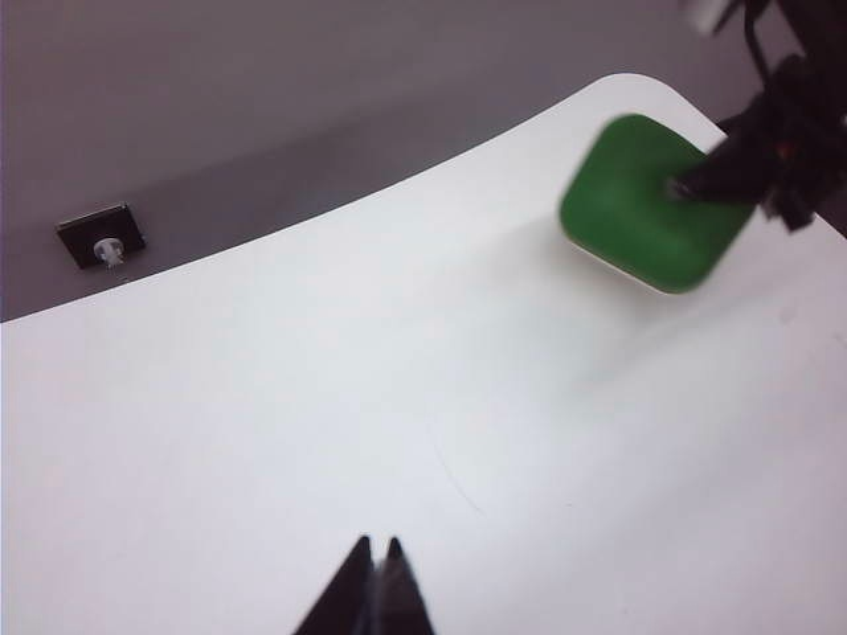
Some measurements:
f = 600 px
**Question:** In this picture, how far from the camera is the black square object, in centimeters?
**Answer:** 76.1

